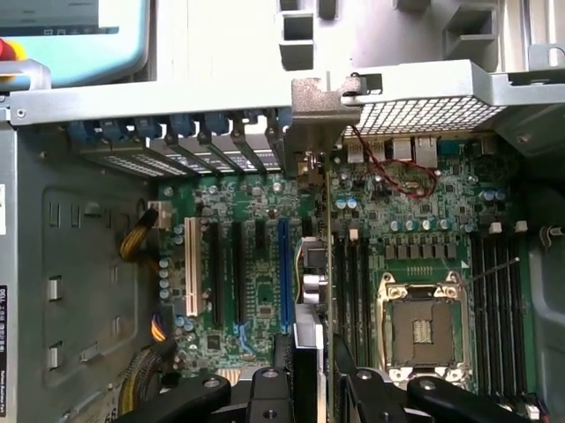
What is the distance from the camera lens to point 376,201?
0.305m

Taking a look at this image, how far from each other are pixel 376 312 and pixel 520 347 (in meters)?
0.120

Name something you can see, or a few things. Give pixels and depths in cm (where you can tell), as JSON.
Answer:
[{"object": "red wire", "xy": [386, 175]}, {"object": "CPU socket", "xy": [423, 330], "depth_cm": 29.5}, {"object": "gpu", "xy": [327, 256]}]

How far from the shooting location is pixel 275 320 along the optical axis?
30.6cm

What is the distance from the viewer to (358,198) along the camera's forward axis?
0.306 m

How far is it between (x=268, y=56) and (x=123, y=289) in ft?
0.821

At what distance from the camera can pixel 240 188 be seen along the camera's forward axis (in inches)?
12.44

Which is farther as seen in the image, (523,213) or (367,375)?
(523,213)

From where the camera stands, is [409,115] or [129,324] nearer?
[409,115]

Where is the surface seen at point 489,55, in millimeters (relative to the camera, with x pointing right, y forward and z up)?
(190, 314, 147)

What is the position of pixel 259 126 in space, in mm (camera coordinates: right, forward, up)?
(-13, 205, 53)

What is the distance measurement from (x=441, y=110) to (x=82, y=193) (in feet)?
0.777

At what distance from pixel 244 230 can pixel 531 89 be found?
0.225 metres

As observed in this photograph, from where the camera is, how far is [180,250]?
313 mm

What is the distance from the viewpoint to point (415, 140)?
27.4 cm

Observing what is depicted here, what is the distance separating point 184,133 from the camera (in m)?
0.200

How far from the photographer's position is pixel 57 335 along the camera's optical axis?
199mm

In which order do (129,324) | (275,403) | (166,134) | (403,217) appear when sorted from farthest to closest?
(403,217) > (129,324) > (166,134) > (275,403)
